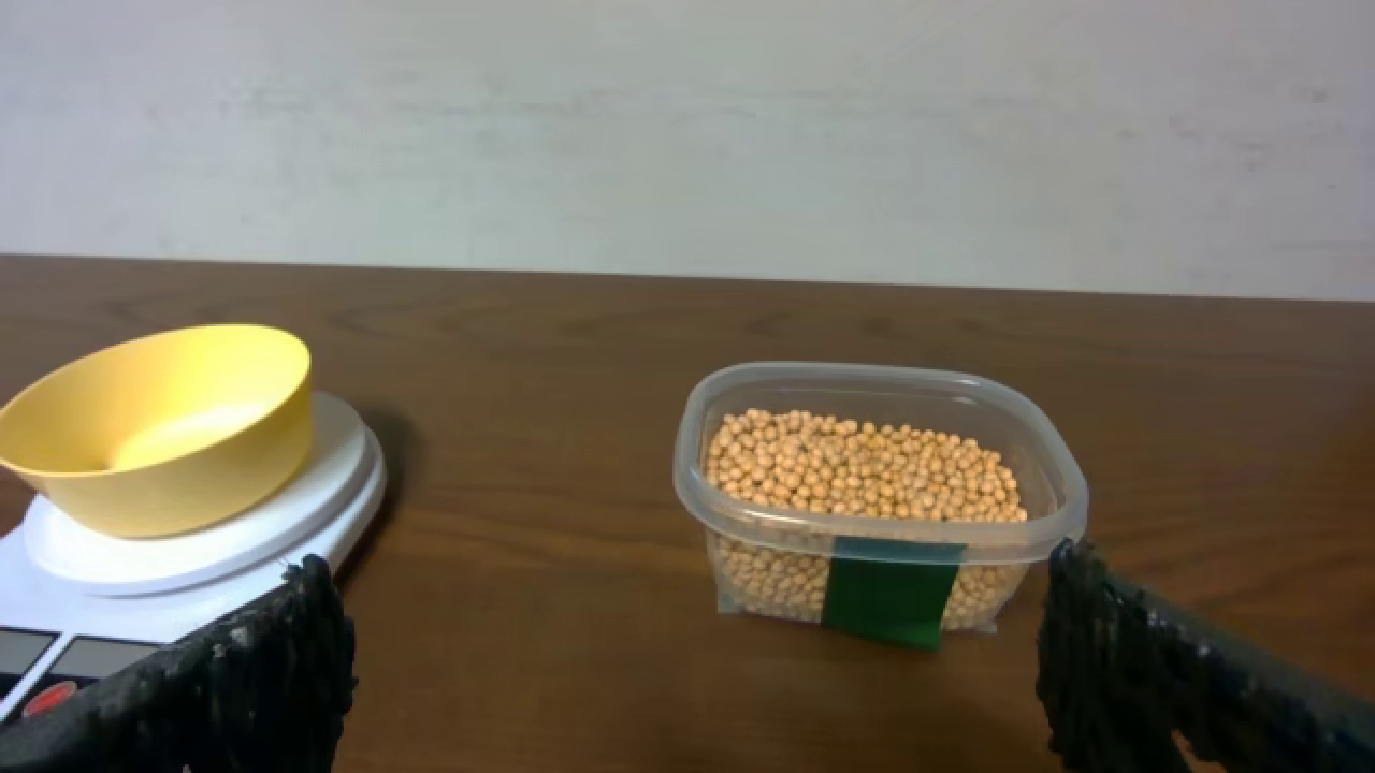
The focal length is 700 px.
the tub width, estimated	15.5 cm
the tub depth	26.9 cm
